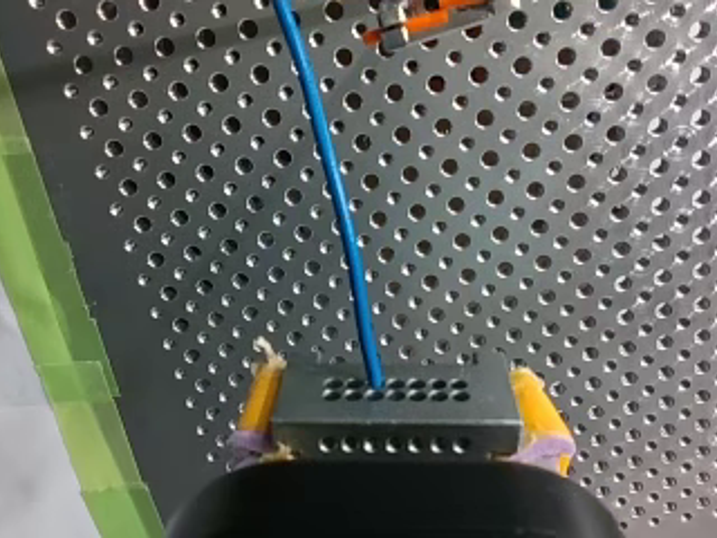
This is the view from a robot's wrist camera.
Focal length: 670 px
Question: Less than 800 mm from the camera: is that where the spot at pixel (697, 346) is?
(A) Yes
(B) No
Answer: (A)

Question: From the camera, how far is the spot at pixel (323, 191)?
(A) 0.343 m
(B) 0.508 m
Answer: (A)

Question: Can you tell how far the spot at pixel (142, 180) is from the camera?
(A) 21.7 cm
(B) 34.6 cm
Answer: (B)

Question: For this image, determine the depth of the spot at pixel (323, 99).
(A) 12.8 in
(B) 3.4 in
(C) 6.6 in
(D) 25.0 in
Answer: (A)

